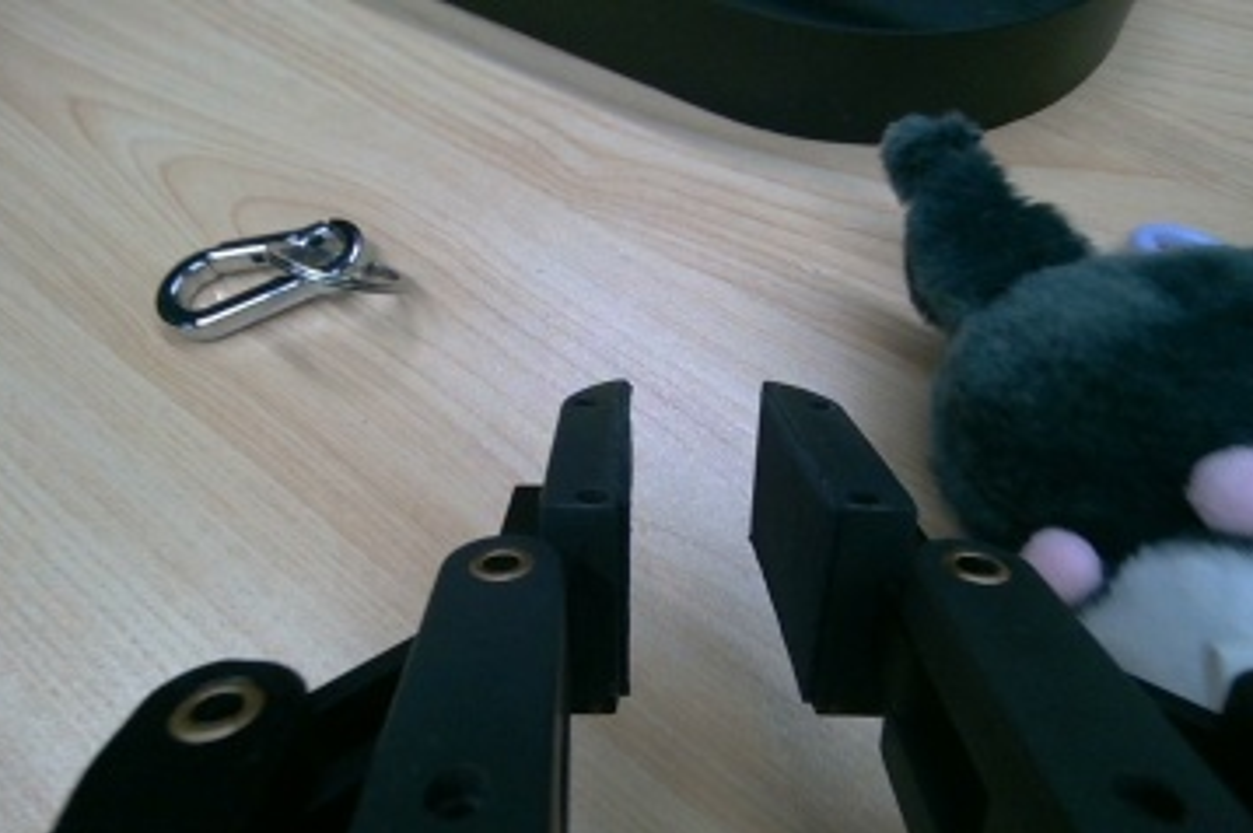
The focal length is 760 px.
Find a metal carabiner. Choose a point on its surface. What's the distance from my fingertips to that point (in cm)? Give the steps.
Where the fingertips would meet: at (692, 464), depth ≈ 11.2 cm
Metal carabiner: at (320, 253), depth ≈ 16.9 cm
Ahead = object depth - fingertip depth = 16.9 - 11.2 = 5.7 cm
Right of the fingertips ≈ -7.8 cm
Down from the fingertips ≈ -4.3 cm
Total distance = √(ahead² + right² + down²) = √(5.7² + (-7.8)² + (-4.3)²) = 10.6 cm
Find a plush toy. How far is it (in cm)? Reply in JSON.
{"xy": [1156, 386], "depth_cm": 9.6}
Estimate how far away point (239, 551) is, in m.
0.14
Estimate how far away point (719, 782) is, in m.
0.12
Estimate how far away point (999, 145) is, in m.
0.19
